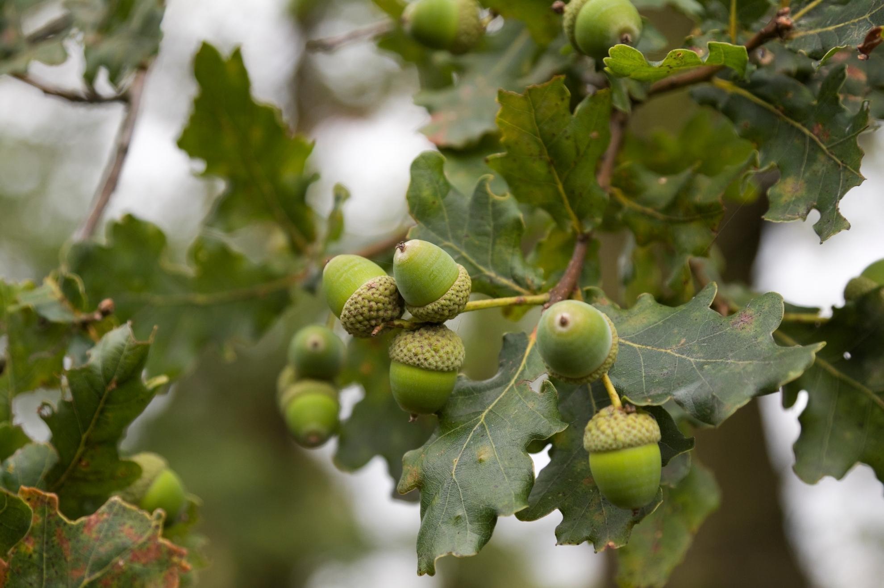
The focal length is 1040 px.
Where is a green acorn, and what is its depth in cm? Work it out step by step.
Location: (624, 456)
Endpoints: (613, 406), (636, 507)
Apparent span = √((636 - 613)² + (507 - 406)²) = 104 px
True span ≈ 2.6 cm
Distance from the camera = focal length × true span / apparent span = 1040 × 2.6 / 104 = 26.0 cm
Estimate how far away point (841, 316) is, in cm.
33.6
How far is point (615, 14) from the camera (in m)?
0.303
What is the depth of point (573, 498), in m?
0.288
